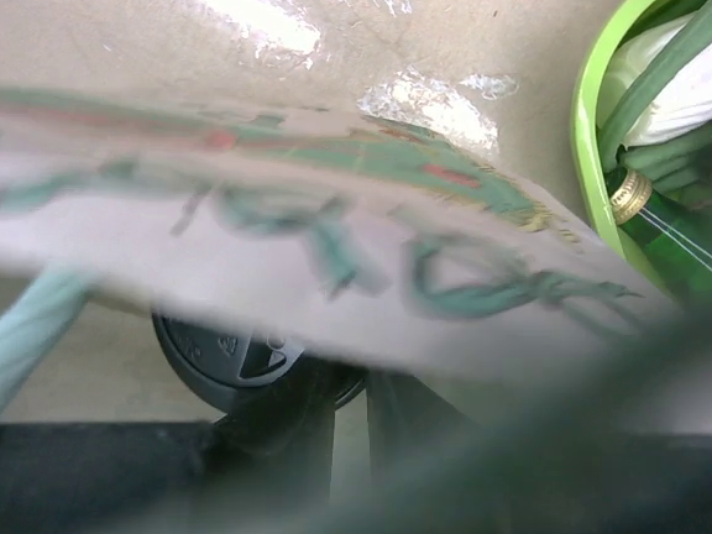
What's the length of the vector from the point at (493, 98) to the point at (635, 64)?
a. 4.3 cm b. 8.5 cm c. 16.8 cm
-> b
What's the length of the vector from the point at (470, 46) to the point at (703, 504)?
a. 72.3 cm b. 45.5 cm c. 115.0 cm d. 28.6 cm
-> d
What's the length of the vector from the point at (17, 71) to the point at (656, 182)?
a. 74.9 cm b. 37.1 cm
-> b
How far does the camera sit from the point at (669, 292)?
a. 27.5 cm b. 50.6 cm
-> a
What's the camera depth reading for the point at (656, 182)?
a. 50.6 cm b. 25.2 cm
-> b
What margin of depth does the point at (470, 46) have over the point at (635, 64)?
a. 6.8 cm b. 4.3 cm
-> a
